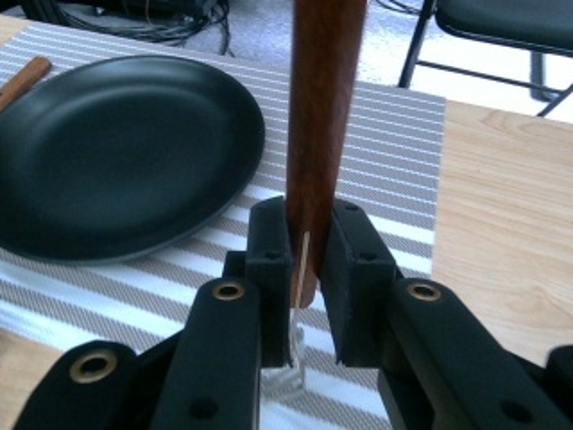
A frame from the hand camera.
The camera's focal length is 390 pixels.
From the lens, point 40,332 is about 21.8 cm away.
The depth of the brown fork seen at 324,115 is 6.9 cm.
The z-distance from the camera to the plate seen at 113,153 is 29.2 cm.
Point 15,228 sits 23.5 cm from the camera.
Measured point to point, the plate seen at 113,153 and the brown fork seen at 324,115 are 26.5 cm apart.
